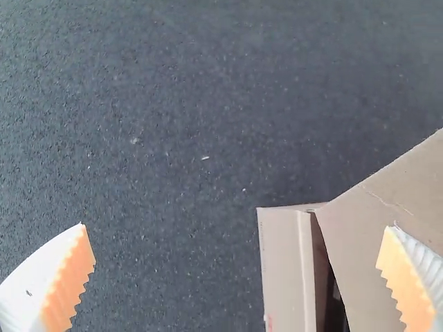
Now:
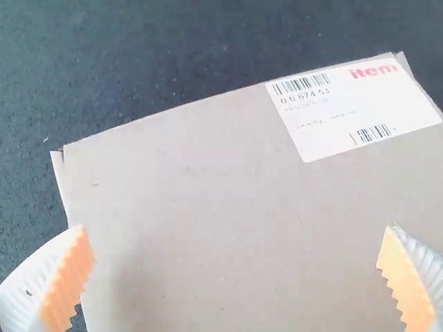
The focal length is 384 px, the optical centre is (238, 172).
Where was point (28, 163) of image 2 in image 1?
[176, 176]
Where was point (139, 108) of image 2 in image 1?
[308, 161]
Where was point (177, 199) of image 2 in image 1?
hidden
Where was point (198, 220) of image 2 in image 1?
hidden
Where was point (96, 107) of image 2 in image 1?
[267, 145]
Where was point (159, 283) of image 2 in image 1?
out of view
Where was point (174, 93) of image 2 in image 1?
[340, 157]
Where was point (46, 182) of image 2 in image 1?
[194, 203]
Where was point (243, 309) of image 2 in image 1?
out of view
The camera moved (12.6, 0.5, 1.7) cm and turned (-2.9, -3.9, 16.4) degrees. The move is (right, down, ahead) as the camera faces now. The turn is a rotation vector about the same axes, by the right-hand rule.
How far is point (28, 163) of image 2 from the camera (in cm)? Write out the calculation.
In image 1: (176, 176)
Lens distortion: too large to triangulate
Estimated depth ≈ 23.3 cm
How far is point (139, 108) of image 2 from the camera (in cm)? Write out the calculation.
In image 1: (308, 161)
Lens distortion: too large to triangulate
Estimated depth ≈ 24.4 cm
